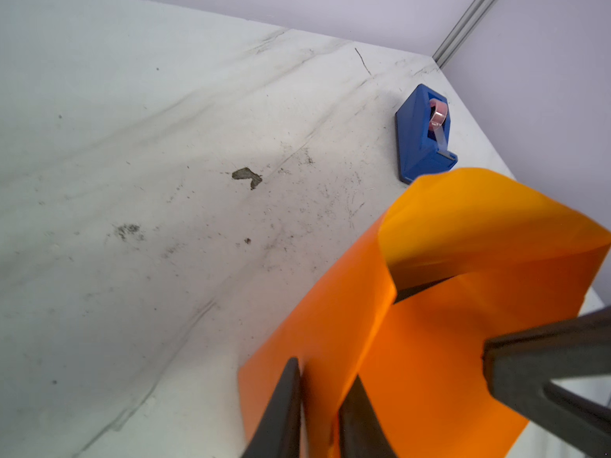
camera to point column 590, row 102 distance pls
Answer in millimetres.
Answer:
468 mm
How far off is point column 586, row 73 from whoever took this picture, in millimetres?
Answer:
464 mm
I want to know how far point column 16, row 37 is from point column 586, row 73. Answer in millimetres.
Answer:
847 mm
